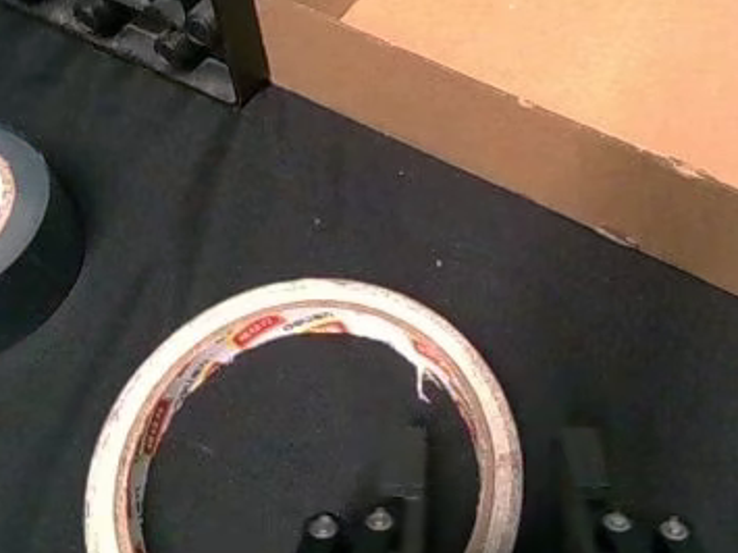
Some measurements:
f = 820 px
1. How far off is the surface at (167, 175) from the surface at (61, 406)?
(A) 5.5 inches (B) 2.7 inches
B
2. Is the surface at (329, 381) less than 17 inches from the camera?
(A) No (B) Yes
B
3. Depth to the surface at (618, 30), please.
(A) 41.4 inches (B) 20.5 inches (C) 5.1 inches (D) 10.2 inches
D
